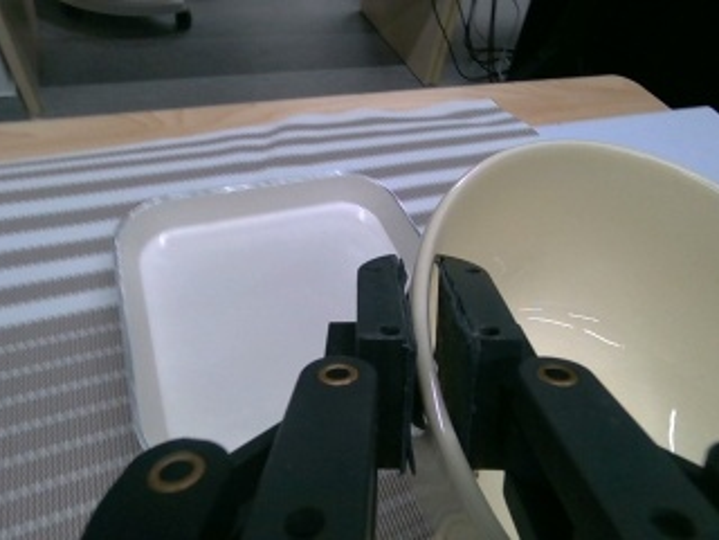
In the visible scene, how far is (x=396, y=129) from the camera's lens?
1.200 ft

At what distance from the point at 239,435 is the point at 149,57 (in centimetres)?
157.2

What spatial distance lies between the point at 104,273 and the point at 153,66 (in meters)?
1.429

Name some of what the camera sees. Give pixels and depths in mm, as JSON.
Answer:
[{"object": "cream bowl", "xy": [636, 304], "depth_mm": 142}, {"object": "white rectangular dish", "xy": [255, 280], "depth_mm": 254}]

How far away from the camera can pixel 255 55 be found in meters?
1.582

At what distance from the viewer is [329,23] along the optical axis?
1.810 meters

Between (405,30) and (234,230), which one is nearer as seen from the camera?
(234,230)

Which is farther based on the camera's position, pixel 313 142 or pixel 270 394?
pixel 313 142

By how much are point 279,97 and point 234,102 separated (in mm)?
133

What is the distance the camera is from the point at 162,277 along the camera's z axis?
245 millimetres

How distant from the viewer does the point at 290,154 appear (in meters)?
0.324

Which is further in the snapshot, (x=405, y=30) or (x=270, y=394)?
(x=405, y=30)

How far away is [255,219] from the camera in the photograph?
0.921 feet

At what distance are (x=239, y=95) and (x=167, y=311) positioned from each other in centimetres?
132.5

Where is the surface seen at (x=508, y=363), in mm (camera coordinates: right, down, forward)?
(22, 14, 71)

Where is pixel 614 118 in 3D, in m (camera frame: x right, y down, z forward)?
(0.227, -0.135, 0.427)

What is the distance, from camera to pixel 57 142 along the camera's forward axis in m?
0.327

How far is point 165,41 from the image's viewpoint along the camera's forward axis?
1.548 metres
